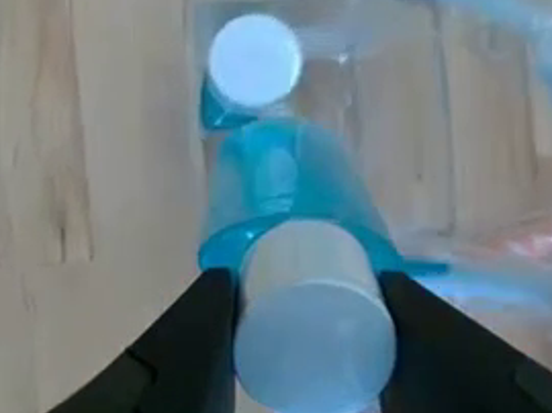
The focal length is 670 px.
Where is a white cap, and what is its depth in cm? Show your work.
Position in the image: (256, 58)
Edge pixels: (222, 94), (290, 26)
Size in the image = √((290 − 222)² + (94 − 26)²) = 96 px
Real size ≈ 2.3 cm
Depth = focal length × real size / size in the image = 670 × 2.3 / 96 = 16.1 cm
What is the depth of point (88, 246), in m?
0.249
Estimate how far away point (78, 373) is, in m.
0.248
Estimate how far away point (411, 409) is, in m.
0.082
